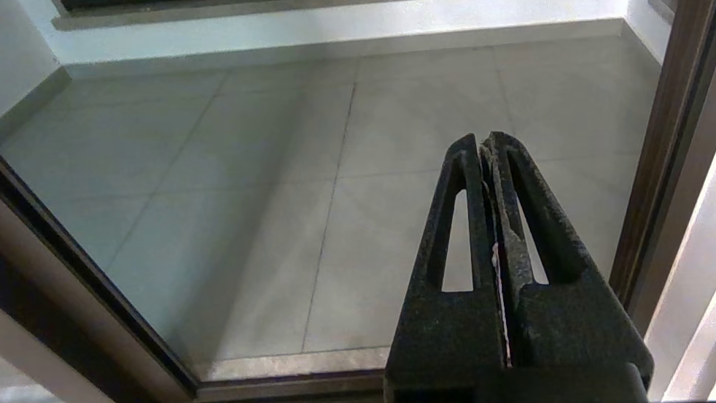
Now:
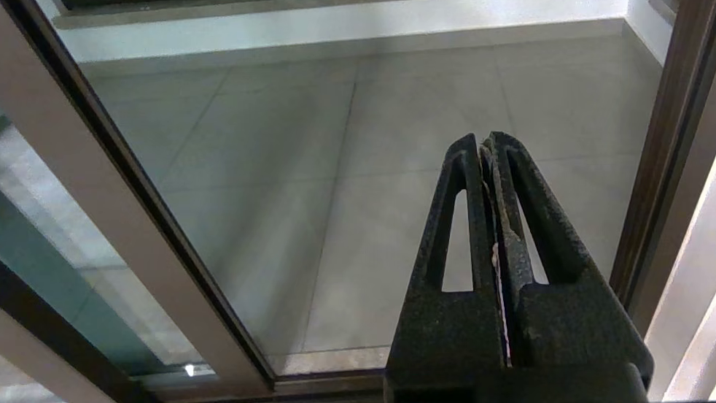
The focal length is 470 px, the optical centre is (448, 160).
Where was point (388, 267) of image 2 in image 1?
[388, 267]
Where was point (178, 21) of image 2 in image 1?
[177, 22]
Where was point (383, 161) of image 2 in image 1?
[383, 162]
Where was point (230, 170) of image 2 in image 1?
[229, 171]
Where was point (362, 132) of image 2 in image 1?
[362, 133]
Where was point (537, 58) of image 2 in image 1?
[537, 59]
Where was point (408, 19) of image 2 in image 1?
[408, 20]
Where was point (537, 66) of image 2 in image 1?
[536, 67]
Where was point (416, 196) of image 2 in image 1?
[416, 196]
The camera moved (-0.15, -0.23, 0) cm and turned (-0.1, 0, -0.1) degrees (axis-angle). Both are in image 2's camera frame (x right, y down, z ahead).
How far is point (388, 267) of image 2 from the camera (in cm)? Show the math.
Same point in image 1: (388, 267)
Lens distortion: small
Corrected for the turn = (388, 267) rotated by (0.1, 0, 0.1) degrees = (388, 266)
Shift in y = 266 - 267 = -1 px, too small to triangulate
Depth: about 119.8 cm
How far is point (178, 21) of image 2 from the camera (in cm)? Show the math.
Same point in image 1: (177, 22)
Lens distortion: small
Corrected for the turn = (177, 22) rotated by (0.1, 0, 0.1) degrees = (177, 21)
Shift in x = 177 - 178 = -1 px, too small to triangulate
Depth: about 186.1 cm
